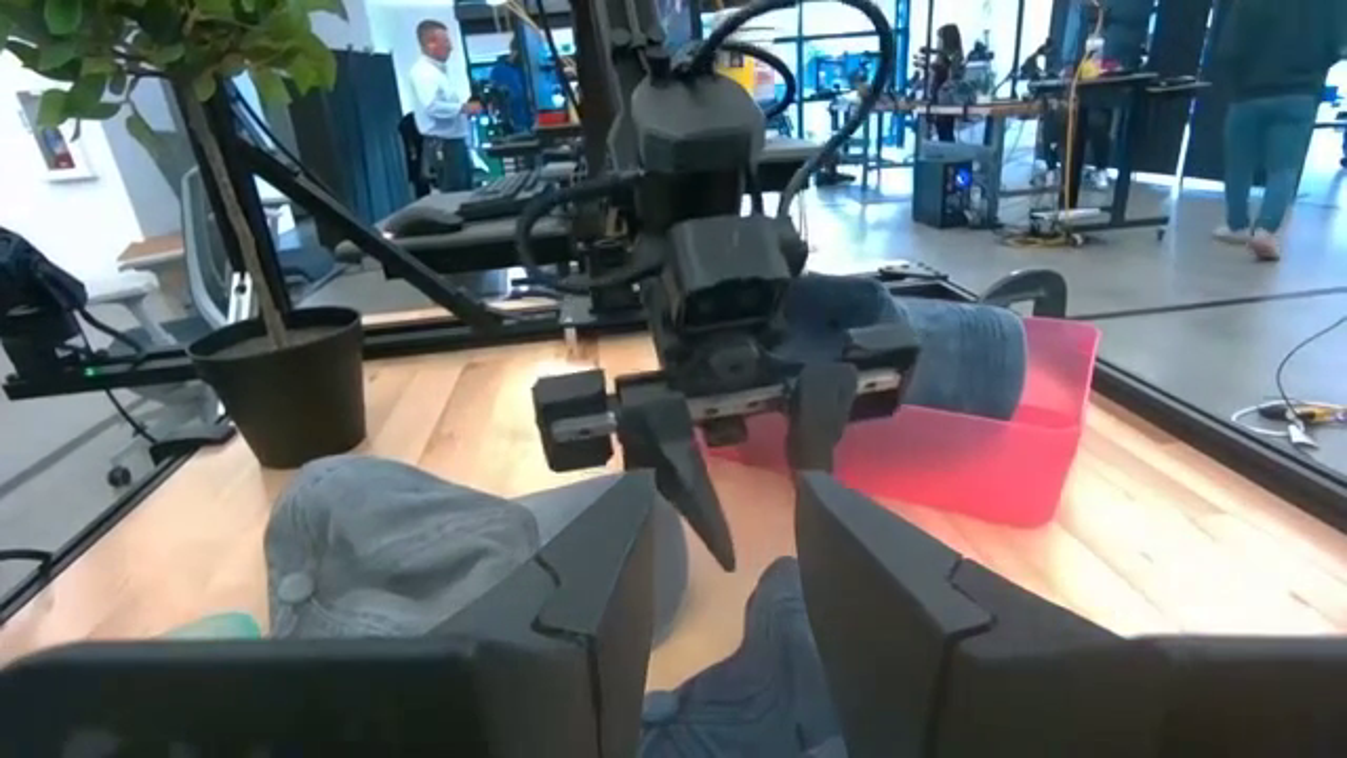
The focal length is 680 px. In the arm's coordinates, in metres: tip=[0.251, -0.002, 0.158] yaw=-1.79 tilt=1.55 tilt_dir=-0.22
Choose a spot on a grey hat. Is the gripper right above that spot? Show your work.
Grey hat: at (394, 544)
Going straight down, the gripper lands: below the image
Offset right in the image ≈ -0.152 m
Offset up in the image ≈ 0.180 m
Image right, in the arm's axes = (cos(yaw), sin(yaw)) = (cos(-1.79), sin(-1.79)) = (-0.217, -0.976)
Image up, in the arm's axes = (-sin(yaw), cos(yaw)) = (0.976, -0.217)
Move = offset right * image right + offset up * image up = -0.152 * (-0.217, -0.976) + 0.180 * (0.976, -0.217) = (0.209, 0.109) m
New position = tip + move = (0.251, -0.002) + (0.209, 0.109) = (0.460, 0.107) m
Length of the move = sqrt(0.209^2 + 0.109^2) = 0.236 m
Lined up (within 0.02 m)? 0.236 >= 0.02, so no
